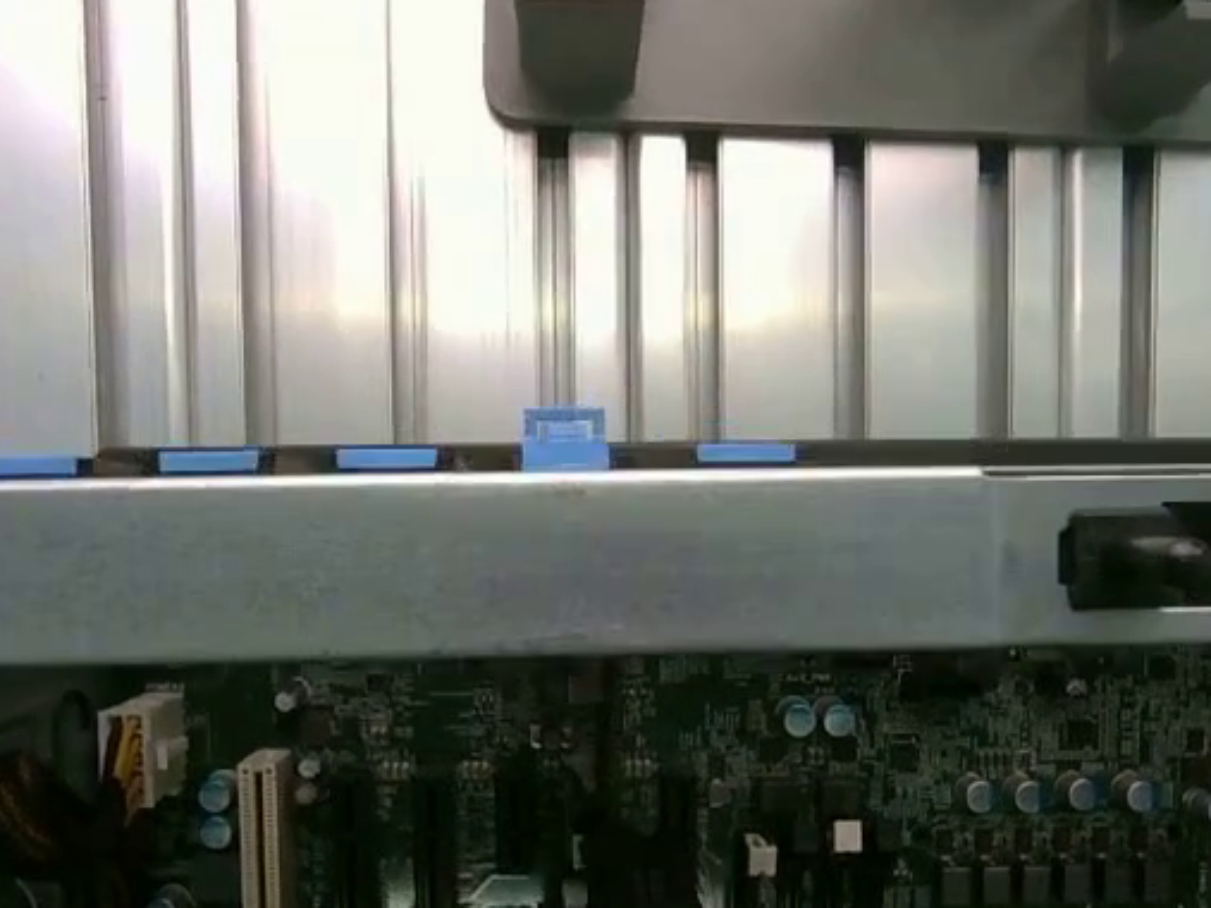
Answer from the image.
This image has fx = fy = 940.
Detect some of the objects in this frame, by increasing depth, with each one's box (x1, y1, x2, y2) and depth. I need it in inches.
blue plastic clip: [521, 406, 611, 471]; 4.7 in
white cable connector: [743, 832, 779, 877]; 8.7 in
white cable connector: [831, 820, 865, 855]; 8.7 in

